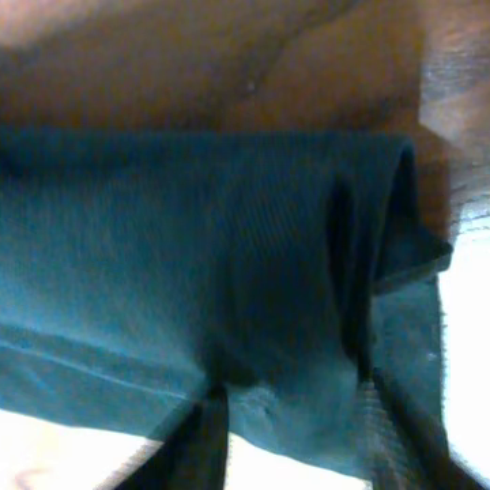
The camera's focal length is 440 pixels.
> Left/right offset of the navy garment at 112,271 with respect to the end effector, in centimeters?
left by 4.1 centimeters
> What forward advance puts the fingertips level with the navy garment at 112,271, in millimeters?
around 16 millimeters
